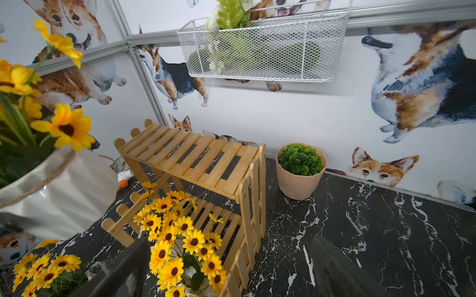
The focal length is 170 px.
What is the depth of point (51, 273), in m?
0.315
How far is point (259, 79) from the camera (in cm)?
41.7
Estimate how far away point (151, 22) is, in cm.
60.9
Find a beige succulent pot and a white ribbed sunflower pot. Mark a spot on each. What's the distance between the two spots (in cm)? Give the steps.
Beige succulent pot: pixel (298, 187), depth ≈ 46.7 cm
White ribbed sunflower pot: pixel (72, 202), depth ≈ 16.8 cm
Gap across the image ≈ 35.4 cm
Depth gap = 46.7 - 16.8 = 29.9 cm
Total distance = √(gap across the image² + depth gap²) = √(35.4² + 29.9²) = 46.3 cm
